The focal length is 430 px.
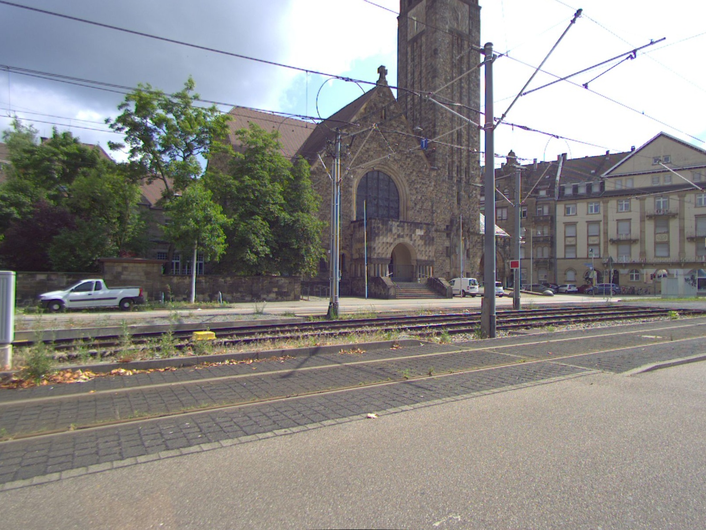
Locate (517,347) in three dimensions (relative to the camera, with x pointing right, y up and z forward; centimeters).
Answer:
(323, -156, 844)

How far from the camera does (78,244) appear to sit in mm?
26168

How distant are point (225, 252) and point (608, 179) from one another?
2635 inches

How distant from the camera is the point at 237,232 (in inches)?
1097

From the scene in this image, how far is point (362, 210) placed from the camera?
3577 cm

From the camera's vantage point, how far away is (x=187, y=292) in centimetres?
2751

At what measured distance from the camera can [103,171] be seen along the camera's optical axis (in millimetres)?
27479

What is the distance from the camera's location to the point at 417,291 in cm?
3812

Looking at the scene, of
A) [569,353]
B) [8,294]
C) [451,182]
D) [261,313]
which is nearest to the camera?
[8,294]

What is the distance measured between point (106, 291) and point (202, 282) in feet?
22.5

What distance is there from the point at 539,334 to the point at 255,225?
70.8 ft

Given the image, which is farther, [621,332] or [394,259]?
[394,259]

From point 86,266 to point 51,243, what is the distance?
2163 millimetres

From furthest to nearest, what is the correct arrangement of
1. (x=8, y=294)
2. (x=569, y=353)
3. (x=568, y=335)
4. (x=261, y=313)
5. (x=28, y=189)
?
(x=28, y=189) > (x=261, y=313) > (x=568, y=335) > (x=569, y=353) > (x=8, y=294)

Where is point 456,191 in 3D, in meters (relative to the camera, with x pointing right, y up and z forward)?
(11.80, 8.10, 49.25)

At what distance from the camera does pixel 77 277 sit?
24.5 meters

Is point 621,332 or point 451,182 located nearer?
point 621,332

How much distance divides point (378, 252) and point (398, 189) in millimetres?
9412

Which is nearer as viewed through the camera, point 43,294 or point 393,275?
point 43,294

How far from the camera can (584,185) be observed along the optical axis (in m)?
73.7

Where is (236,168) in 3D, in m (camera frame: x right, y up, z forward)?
(-8.35, 6.69, 31.46)

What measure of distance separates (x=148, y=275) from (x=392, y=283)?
60.9 feet

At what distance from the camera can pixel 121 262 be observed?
2568cm
